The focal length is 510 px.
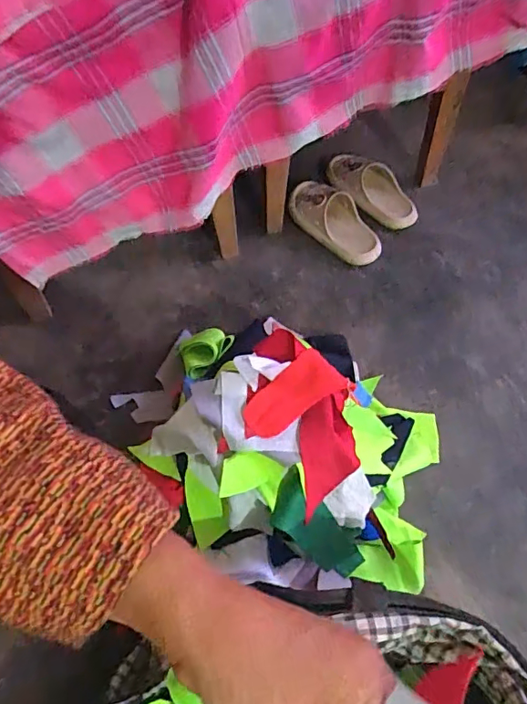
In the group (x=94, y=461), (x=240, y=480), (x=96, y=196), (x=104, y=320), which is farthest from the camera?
(x=104, y=320)

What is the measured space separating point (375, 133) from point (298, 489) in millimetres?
788

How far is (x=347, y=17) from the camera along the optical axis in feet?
1.948

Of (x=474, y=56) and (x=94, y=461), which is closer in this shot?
(x=94, y=461)

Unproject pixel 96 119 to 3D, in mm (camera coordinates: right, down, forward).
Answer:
(-211, -293, 655)

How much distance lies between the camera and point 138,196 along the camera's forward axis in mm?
744

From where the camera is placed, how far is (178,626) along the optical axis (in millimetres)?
208

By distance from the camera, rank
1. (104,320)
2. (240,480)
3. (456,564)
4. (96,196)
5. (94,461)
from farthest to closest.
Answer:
(104,320)
(96,196)
(456,564)
(240,480)
(94,461)

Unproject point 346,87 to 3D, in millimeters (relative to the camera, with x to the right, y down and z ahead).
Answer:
(108, -341, 658)

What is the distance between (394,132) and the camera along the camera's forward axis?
1.058 metres

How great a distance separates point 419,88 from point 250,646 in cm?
70.3

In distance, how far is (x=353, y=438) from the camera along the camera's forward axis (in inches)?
25.33

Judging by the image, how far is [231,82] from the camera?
0.592 m

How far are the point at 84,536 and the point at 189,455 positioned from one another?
44.1 cm

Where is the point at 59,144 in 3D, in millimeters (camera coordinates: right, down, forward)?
(-260, -265, 666)

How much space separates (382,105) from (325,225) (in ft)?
0.959

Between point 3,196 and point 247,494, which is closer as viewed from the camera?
point 247,494

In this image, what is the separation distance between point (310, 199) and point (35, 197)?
0.494m

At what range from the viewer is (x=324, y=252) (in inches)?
38.03

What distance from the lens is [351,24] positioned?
0.599m

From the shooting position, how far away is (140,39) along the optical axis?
24.02 inches

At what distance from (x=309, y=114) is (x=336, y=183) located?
0.354 metres
